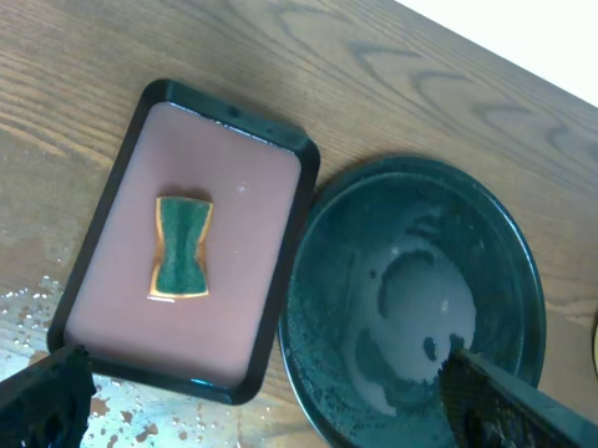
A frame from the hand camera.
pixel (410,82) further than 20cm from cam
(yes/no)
Yes.

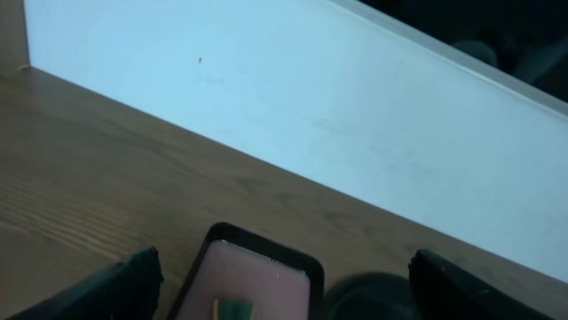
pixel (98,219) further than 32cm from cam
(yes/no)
Yes.

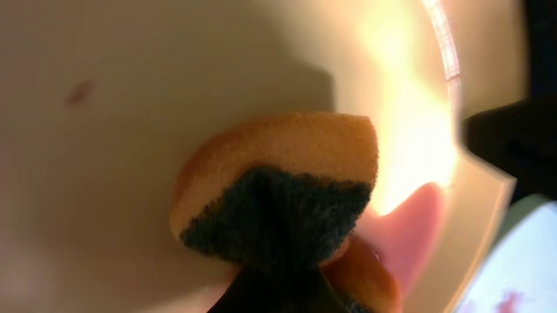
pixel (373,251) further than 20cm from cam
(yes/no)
No.

